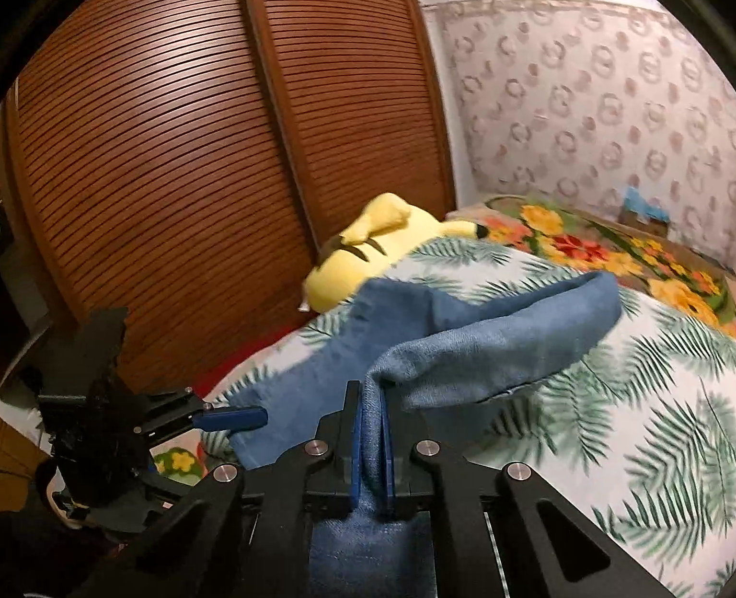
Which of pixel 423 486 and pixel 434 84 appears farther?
pixel 434 84

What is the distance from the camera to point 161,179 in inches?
20.02

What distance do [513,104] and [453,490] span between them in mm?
1651

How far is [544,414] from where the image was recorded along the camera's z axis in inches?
6.94

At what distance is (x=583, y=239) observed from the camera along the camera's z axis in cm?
72.5

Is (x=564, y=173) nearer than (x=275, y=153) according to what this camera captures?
No

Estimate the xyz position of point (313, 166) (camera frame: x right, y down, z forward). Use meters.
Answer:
(-0.153, -0.369, 0.765)

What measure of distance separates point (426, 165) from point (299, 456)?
47.89 inches

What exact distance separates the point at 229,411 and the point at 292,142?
719mm

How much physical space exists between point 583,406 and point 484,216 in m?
0.843

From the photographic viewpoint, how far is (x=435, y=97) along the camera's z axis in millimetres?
1012

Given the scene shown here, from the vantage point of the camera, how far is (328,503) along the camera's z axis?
65 mm

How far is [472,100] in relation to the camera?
125.8 cm

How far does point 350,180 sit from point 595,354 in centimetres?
82.7

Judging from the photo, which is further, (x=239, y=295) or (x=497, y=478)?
(x=239, y=295)

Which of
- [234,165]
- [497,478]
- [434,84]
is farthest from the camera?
[434,84]

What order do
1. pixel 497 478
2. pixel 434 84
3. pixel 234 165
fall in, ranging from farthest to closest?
pixel 434 84 → pixel 234 165 → pixel 497 478

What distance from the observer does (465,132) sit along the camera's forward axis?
4.652 ft

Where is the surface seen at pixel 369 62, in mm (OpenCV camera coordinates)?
(1, -783, 751)

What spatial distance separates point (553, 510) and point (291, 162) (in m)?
0.823

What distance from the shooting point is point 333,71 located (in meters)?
0.684

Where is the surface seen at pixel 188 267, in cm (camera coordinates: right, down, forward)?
(-43.2, -8.0, 62.2)

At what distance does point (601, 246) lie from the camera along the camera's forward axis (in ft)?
2.239
